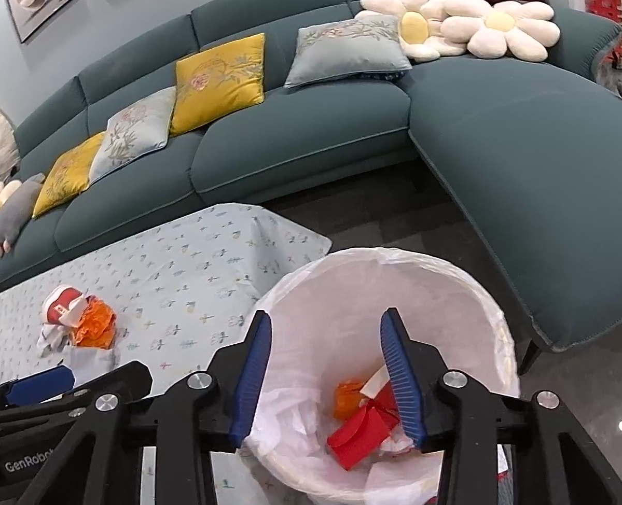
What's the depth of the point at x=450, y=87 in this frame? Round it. 30 in
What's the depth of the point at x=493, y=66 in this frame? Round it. 32 in
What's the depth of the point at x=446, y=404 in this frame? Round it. 3 in
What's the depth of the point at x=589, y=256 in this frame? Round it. 13 in
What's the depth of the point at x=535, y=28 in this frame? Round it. 30 in
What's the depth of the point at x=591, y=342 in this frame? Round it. 13 in
